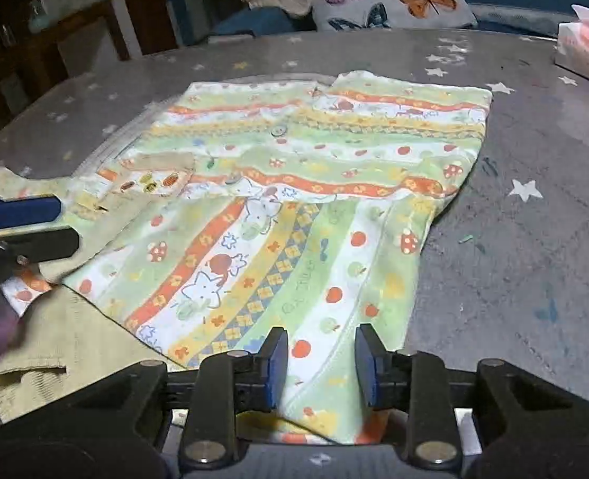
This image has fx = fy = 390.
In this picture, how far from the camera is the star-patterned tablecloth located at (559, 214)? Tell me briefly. About 20.4 centimetres.
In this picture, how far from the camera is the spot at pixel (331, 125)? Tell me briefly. About 32.2 centimetres.
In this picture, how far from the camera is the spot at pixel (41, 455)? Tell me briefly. About 4.6 centimetres.
